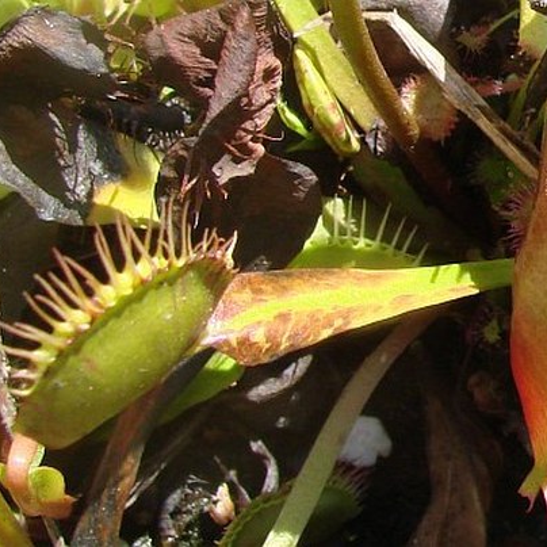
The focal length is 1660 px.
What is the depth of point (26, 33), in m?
0.12
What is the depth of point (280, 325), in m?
0.11
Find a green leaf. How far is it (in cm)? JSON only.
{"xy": [333, 303], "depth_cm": 11.5}
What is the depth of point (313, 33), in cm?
12.5
